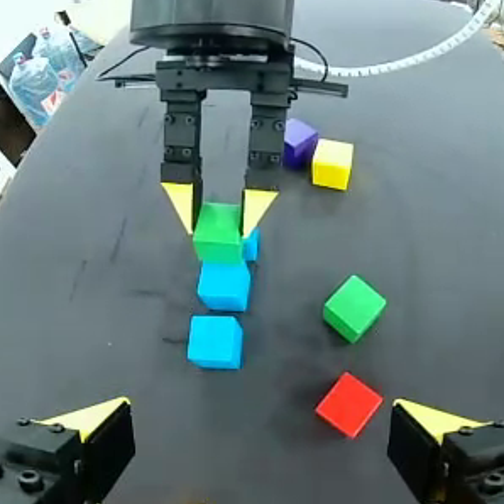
Would a robot be mistaken if it reported that the blue cube at [215, 344] appears left of the red cube at [350, 403] in the camera image?
A. no B. yes
Answer:
A. no
If the green cube at [354, 308] and the blue cube at [215, 344] exchange spots in this image, where does the green cube at [354, 308] sit relative to the blue cube at [215, 344], left or right?
A. right B. left
Answer:
B. left
Which half of the picture would contain the green cube at [354, 308], right or left, after a flip that keeps the left and right edges where they are?
A. right B. left
Answer:
A. right
